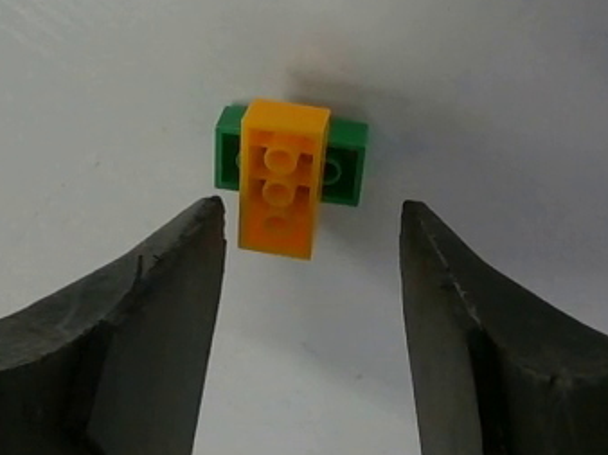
1. camera to the orange brick near column 281, row 135 distance pls
Answer in m. Number only.
0.138
2. how long the orange brick near column 281, row 135 is, in m? Number only.
0.032
3. From this photo, how wide is the orange brick near column 281, row 135, in m? Number only.
0.016
